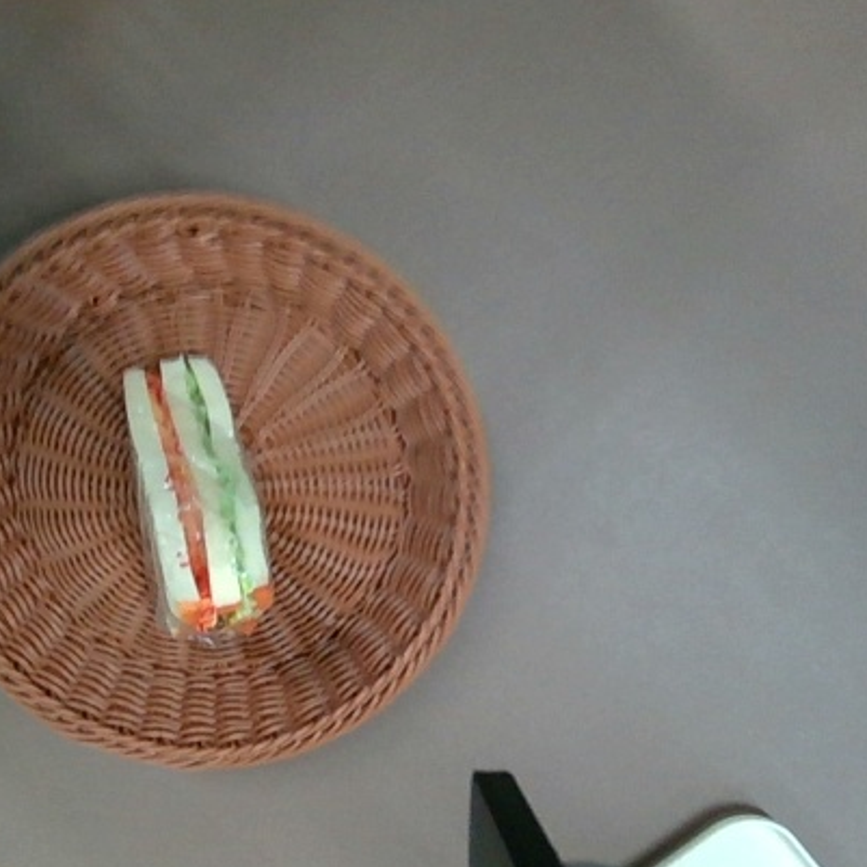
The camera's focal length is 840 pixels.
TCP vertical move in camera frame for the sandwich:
Up.
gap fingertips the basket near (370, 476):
30.9cm.
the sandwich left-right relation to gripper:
Left.
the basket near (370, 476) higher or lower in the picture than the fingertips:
Higher.
